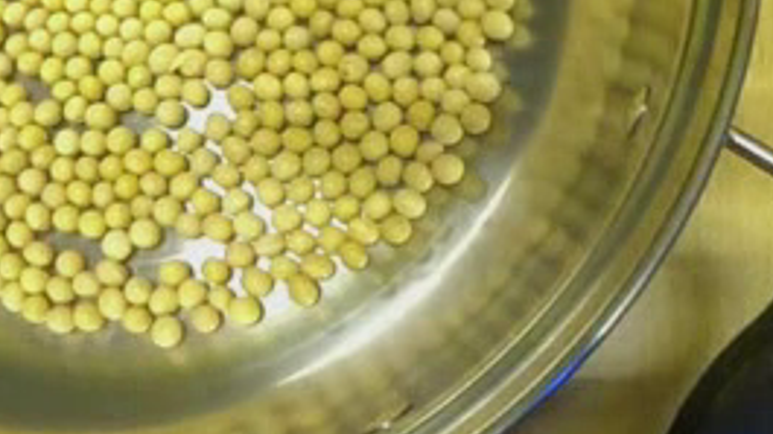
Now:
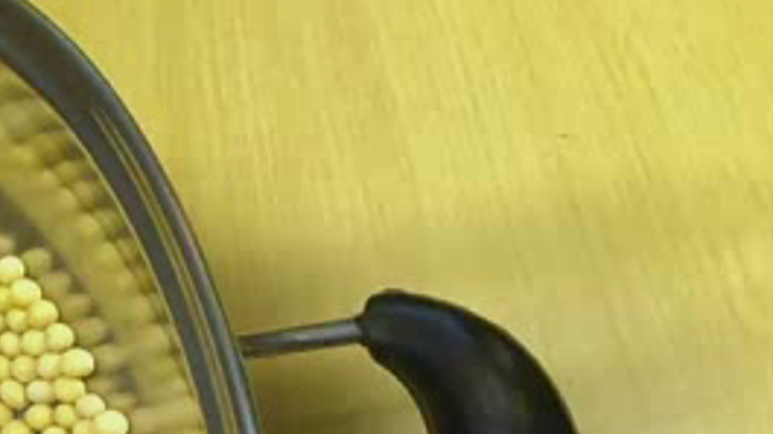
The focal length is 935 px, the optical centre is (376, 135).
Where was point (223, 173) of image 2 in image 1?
out of view
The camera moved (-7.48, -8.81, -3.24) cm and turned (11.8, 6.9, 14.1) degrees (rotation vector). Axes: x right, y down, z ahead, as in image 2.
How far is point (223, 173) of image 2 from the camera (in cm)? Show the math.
In image 1: out of view, so can't triangulate
Depth ≈ 32.1 cm
